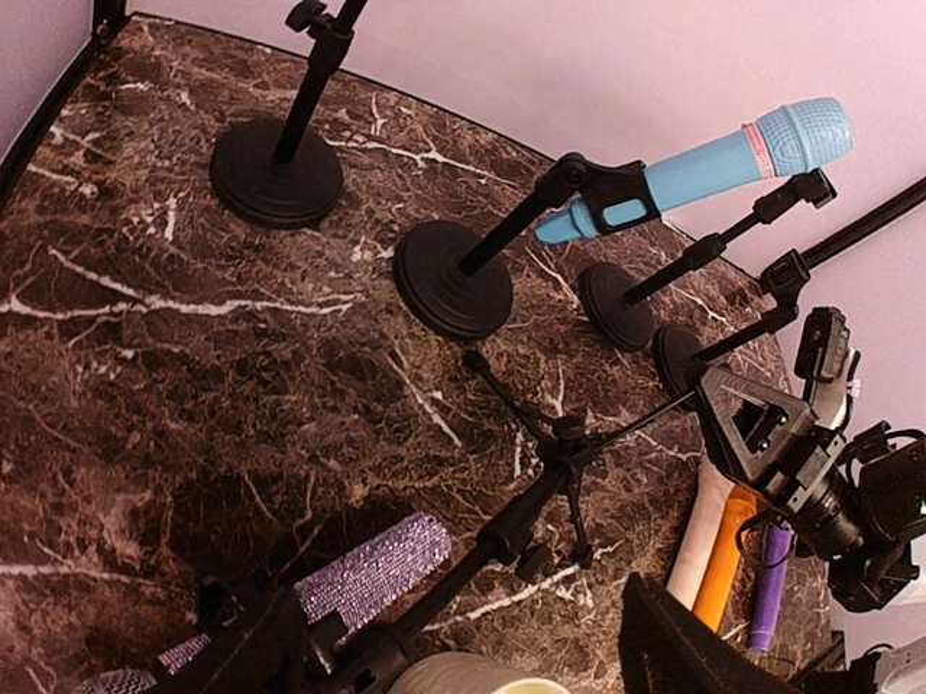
1. With pixel x growing to the right, is the microphone near x=802, y=136's x-coordinate larger or smaller than the gripper's in the camera image?
larger
2. Judging by the camera image, is 'the gripper is not to the left of the microphone near x=802, y=136' false or true?
false
3. For the part of the black tripod stand near x=275, y=172 to be deleted by the crop, which half of the frame should be trimmed off, right or left?
left
